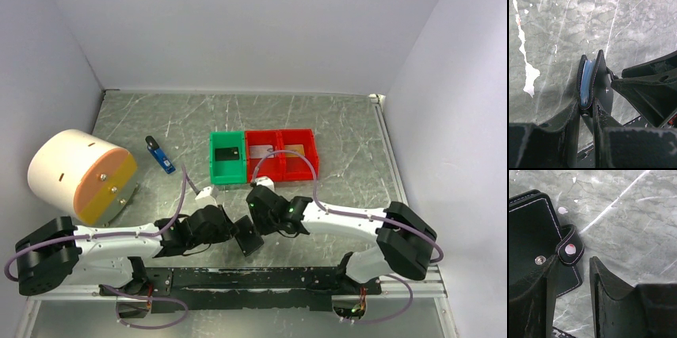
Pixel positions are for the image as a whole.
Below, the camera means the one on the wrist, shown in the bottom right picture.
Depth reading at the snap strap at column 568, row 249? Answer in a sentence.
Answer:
The z-distance from the camera to the snap strap at column 568, row 249 is 15.0 centimeters.
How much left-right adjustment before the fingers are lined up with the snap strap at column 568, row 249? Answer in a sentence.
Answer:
The arm's lateral step to align the jaws with the snap strap at column 568, row 249 is 0.7 centimeters left.
